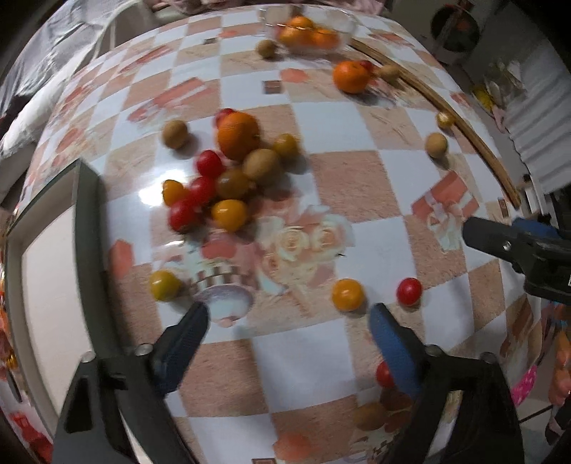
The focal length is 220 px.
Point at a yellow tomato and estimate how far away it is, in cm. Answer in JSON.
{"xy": [348, 294], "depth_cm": 13.3}
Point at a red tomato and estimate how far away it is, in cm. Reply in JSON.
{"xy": [409, 291], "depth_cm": 13.3}
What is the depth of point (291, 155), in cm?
15.2
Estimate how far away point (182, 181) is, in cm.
15.8
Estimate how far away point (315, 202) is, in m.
0.159
